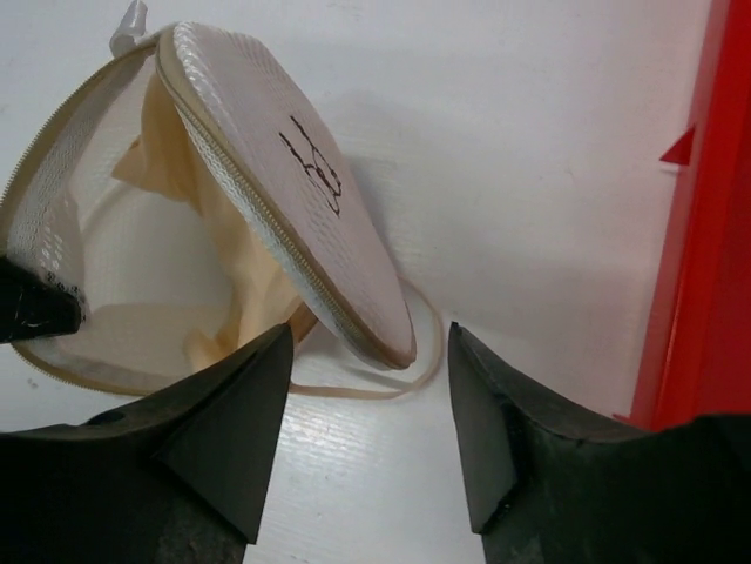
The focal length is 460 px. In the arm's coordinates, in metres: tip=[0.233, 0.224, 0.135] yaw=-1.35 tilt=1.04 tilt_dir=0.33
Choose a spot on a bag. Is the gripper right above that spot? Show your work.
Bag: pixel (223, 161)
Going straight down, the gripper lands at: (373, 337)
Offset right in the image ~ -0.034 m
Offset up in the image ~ 0.048 m
Image right, in the arm's axes = (cos(yaw), sin(yaw)) = (cos(-1.35), sin(-1.35)) = (0.219, -0.976)
Image up, in the arm's axes = (-sin(yaw), cos(yaw)) = (0.976, 0.219)
Move = offset right * image right + offset up * image up = -0.034 * (0.219, -0.976) + 0.048 * (0.976, 0.219) = (0.039, 0.044) m
New position = tip + move = (0.233, 0.224) + (0.039, 0.044) = (0.272, 0.268) m
Distance to move = sqrt(0.039**2 + 0.044**2) = 0.059 m
Lined up (within 0.02 m)? 0.059 >= 0.02, so no
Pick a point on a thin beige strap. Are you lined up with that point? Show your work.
Thin beige strap: pixel (303, 390)
Going straight down, the gripper lands at: (373, 337)
Offset right in the image ~ -0.071 m
Offset up in the image ~ -0.028 m
Image right, in the arm's axes = (cos(yaw), sin(yaw)) = (cos(-1.35), sin(-1.35)) = (0.219, -0.976)
Image up, in the arm's axes = (-sin(yaw), cos(yaw)) = (0.976, 0.219)
Move = offset right * image right + offset up * image up = -0.071 * (0.219, -0.976) + (-0.028) * (0.976, 0.219) = (-0.043, 0.063) m
New position = tip + move = (0.233, 0.224) + (-0.043, 0.063) = (0.190, 0.287) m
Distance to move = sqrt((-0.043)**2 + 0.063**2) = 0.076 m
Lined up (within 0.02 m)? 0.076 >= 0.02, so no
